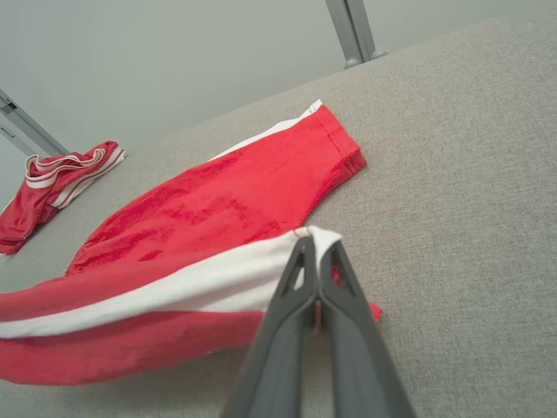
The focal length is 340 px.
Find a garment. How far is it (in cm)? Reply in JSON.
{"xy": [158, 299], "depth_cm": 17.6}
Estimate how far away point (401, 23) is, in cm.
72.2
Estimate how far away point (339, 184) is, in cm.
31.0
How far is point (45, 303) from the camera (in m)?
0.21
